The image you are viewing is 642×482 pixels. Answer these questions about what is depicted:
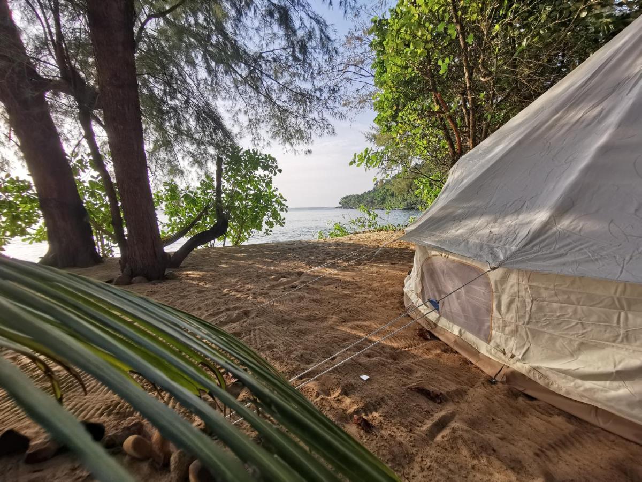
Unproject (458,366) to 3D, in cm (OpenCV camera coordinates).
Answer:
(103, 94, 204)

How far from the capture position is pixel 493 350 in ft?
6.34

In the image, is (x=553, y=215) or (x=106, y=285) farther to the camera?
(x=553, y=215)

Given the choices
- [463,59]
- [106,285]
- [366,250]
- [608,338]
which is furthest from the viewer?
[366,250]

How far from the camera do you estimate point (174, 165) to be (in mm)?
5297

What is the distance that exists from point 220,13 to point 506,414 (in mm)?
5950

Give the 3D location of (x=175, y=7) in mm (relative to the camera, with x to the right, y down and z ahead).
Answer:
(-2062, -3295, 3846)

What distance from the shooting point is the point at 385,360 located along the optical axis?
2023 millimetres

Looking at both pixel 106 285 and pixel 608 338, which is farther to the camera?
pixel 608 338

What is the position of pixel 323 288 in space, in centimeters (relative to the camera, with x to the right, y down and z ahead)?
(3, 62, 352)

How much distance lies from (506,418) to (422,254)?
1474mm

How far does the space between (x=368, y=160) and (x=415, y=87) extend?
178 cm

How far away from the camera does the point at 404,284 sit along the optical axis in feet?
11.6

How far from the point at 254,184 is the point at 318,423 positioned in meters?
6.17

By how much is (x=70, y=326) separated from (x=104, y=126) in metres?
4.53

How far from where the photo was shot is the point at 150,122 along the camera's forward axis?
4.92 metres

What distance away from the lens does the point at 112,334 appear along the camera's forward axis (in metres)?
0.42

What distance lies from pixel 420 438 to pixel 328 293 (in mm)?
2063

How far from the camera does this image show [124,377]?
30 cm

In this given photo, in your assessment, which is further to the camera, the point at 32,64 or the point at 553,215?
the point at 32,64

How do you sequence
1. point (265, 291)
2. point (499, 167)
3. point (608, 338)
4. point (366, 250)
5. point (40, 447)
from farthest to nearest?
1. point (366, 250)
2. point (265, 291)
3. point (499, 167)
4. point (608, 338)
5. point (40, 447)

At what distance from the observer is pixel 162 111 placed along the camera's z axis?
15.7ft

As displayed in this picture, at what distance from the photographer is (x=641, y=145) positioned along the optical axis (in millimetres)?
1505
